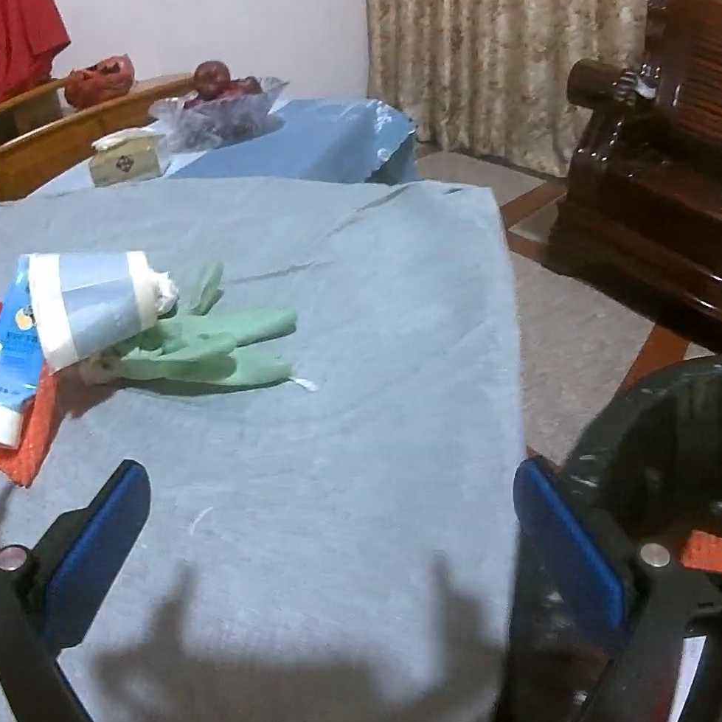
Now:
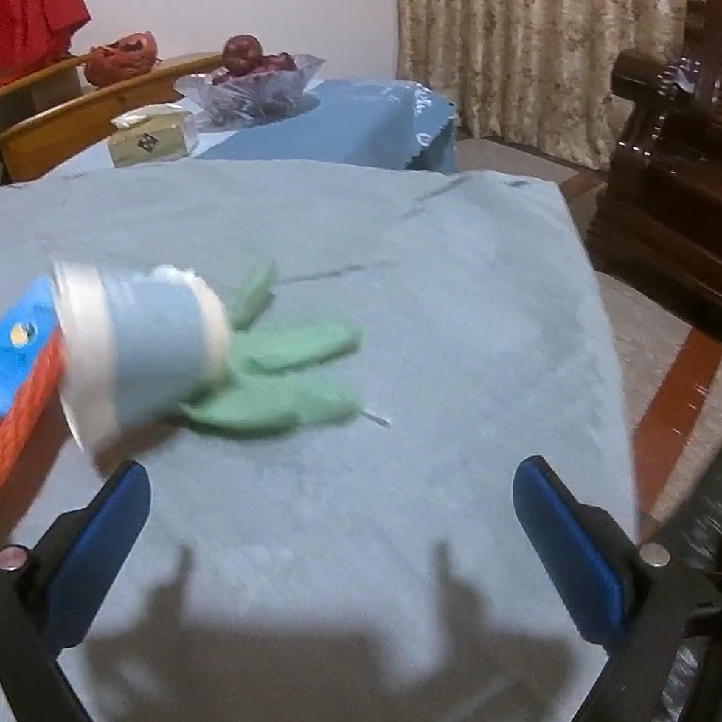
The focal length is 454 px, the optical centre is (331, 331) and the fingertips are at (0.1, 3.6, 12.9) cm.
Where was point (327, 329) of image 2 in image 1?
[267, 312]
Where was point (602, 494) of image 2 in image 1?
[490, 436]
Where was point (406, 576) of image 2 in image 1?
[328, 511]
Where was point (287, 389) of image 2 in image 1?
[230, 360]
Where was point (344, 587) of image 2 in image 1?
[273, 514]
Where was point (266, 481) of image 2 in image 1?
[210, 431]
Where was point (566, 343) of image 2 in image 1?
[472, 320]
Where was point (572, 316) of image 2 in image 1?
[481, 300]
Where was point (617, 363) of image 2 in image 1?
[517, 335]
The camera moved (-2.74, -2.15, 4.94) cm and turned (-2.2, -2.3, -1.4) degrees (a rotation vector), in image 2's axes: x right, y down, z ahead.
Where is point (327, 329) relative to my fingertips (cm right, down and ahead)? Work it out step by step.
Match in image 1: (267, 312)
Lens distortion: small
Corrected for the turn = (267, 312) rotated by (2.2, 2.3, 1.4) degrees = (286, 293)
Disparity in x = 286 - 327 = -41 px
Pixels from centre = 286 - 331 = -45 px
Depth = (focal length * move right - pixels from centre * move ahead) / disparity = (454 * (-2.74) - (-45) * 4.94) / (-41) = (-1243.96 - (-222.3)) / (-41) = -1021.66 / (-41) = 24.9 cm
Right of the camera = (x - centre x) * depth / focal length = (327 - 331) * 24.9 / 454 = -0.2 cm
Down from the camera = (y - centre y) * depth / focal length = (329 - 331) * 24.9 / 454 = -0.1 cm
From the fingertips = (right, down, depth) - fingertips = (-0.2, -0.1, 24.9) - (0.1, 3.6, 12.9) = (-0.3, -3.7, 12.0) cm
Would closing now pinch that exact spot? no
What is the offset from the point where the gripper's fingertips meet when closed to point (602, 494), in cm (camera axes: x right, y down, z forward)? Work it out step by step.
Match in image 1: (490, 436)
Lens distortion: too large to triangulate
Depth by eye ~ 15.1 cm
Right of the camera ~ 11.0 cm
Down from the camera ~ 6.6 cm
From the fingertips = (right, down, depth) - fingertips = (11.0, 6.6, 15.1) - (0.1, 3.6, 12.9) = (10.9, 3.0, 2.2) cm
Would closing now pinch that exact spot? no
